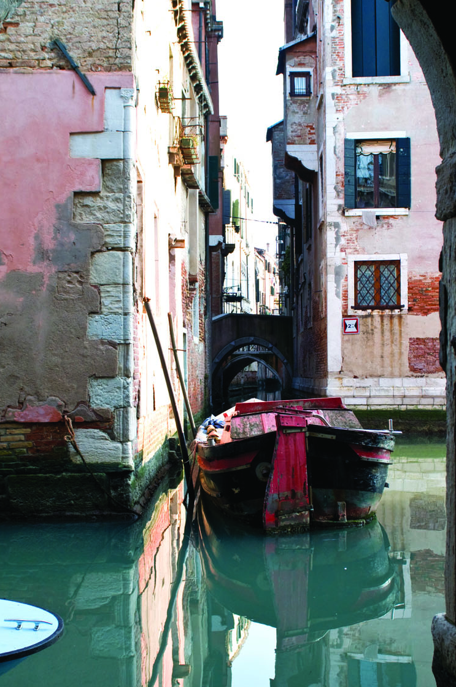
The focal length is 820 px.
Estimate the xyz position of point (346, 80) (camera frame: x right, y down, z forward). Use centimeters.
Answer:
(215, -478, 1490)

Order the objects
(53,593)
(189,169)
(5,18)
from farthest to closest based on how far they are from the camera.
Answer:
(189,169) > (53,593) > (5,18)

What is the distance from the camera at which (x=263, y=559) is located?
21.2 feet

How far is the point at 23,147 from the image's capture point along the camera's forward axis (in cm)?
713

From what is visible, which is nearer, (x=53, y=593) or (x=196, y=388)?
(x=53, y=593)

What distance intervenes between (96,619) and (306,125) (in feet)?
46.7

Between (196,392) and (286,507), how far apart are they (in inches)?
369

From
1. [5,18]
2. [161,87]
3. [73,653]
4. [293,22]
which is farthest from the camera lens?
[293,22]

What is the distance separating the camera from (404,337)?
1452cm

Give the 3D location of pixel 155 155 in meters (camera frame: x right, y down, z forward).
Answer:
(-0.86, -2.23, 9.76)

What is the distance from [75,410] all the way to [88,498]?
0.76 m

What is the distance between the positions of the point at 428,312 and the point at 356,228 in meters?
1.97

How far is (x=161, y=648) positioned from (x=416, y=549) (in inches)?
115

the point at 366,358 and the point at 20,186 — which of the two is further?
the point at 366,358

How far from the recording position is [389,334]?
1452 centimetres

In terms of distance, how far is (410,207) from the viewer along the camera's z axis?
48.1ft

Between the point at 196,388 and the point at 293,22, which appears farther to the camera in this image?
the point at 293,22

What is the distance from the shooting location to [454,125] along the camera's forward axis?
8.79 feet

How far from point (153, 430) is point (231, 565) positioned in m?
2.92

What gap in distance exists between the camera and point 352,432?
733 cm

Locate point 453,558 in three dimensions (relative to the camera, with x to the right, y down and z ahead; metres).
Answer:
(0.72, 0.69, 2.64)

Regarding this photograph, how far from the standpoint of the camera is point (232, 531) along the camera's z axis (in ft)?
24.7

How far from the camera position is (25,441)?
709cm
